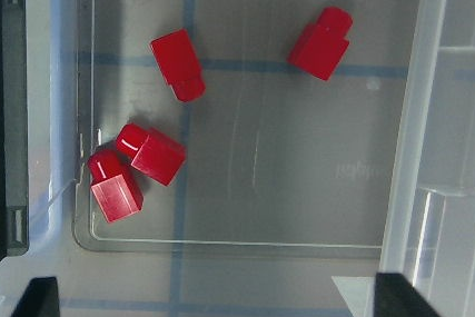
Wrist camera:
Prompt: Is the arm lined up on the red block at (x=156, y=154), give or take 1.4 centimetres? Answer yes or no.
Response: No

